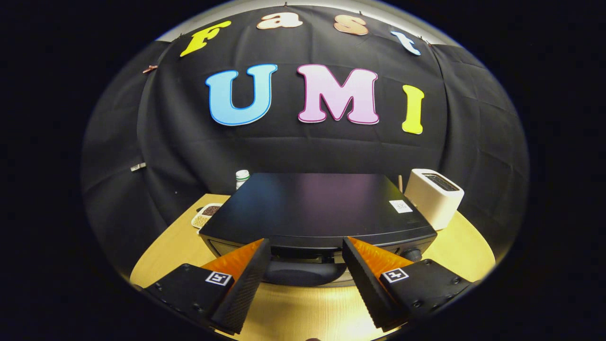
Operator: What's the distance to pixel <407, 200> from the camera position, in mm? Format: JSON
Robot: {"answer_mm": 222}
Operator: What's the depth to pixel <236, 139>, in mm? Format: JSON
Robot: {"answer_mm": 598}
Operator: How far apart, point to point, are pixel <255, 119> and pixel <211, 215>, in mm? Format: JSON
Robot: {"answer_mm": 455}
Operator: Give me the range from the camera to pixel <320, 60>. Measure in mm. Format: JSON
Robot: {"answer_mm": 488}
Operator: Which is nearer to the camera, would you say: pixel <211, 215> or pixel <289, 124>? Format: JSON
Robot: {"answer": "pixel <211, 215>"}
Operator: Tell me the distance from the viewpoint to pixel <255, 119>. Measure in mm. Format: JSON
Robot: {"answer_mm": 575}
